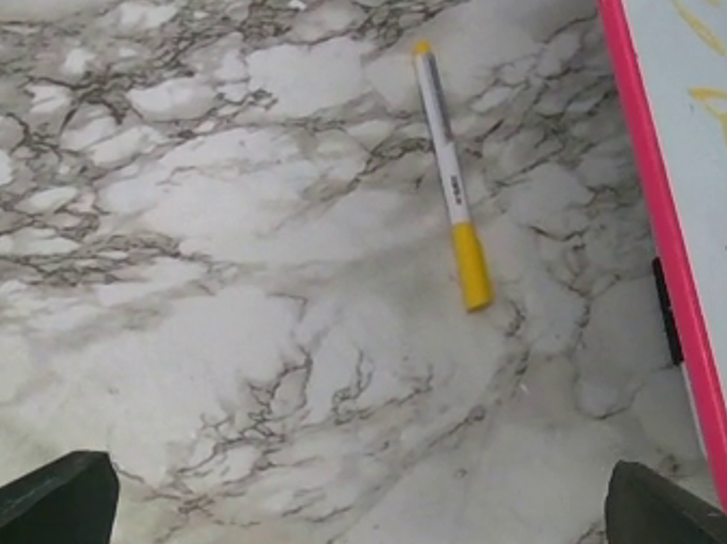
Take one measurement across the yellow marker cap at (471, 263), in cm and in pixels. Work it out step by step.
Actual span ≈ 4.2 cm
Edges: (462, 222), (481, 306)
Span in pixels = √((481 − 462)² + (306 − 222)²) = 86 px
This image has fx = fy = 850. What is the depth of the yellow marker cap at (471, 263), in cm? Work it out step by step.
Depth = focal length × actual span / span in pixels = 850 × 4.2 / 86 = 41.5 cm
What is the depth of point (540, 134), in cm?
43.0
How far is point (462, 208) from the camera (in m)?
0.403
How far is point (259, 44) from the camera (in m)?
0.417
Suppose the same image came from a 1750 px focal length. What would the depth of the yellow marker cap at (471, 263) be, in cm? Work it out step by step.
Depth = focal length × actual span / span in pixels = 1750 × 4.2 / 86 = 85.5 cm
